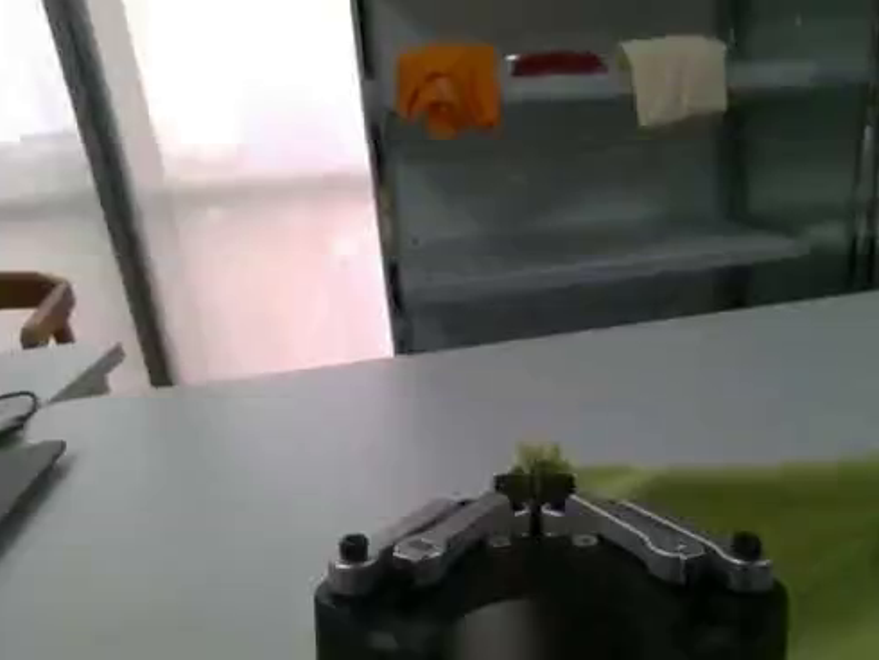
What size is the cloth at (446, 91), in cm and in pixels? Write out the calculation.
Physical size ≈ 17.9 cm
Opposite edges: (399, 91), (499, 91)
Apparent size = 499 - 399 = 100 px
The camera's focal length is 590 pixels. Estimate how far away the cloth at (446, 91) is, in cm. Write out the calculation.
Depth = focal length · physical size / apparent size = 590 · 17.9 / 100 = 105.6 cm
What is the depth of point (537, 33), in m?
1.42
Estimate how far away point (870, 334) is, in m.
0.59
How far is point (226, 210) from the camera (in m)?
1.60
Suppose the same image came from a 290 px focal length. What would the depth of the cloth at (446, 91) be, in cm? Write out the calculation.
Depth = focal length · physical size / apparent size = 290 · 17.9 / 100 = 51.9 cm
